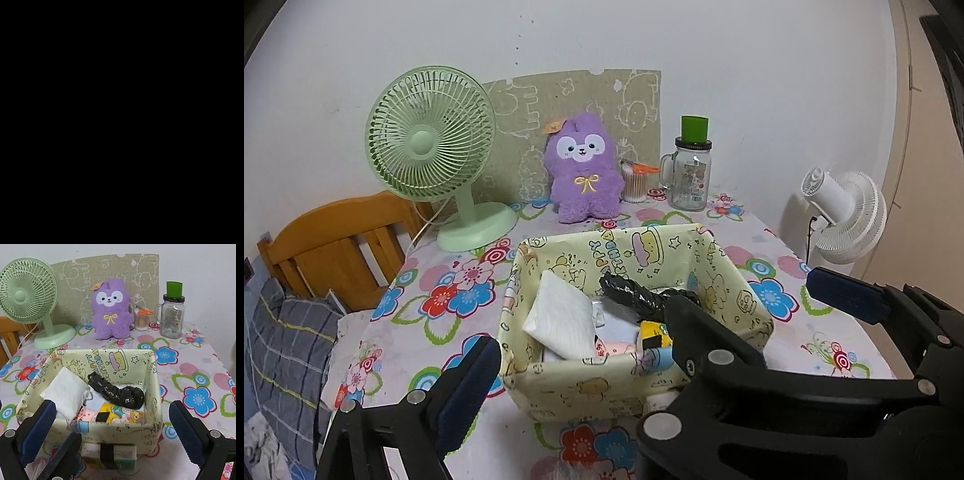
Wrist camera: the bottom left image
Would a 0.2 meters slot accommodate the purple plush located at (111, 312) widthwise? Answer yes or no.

Yes.

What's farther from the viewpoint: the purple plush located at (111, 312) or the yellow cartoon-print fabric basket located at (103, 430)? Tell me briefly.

The purple plush, it's more distant.

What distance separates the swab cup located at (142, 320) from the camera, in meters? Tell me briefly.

The depth is 0.523 meters.

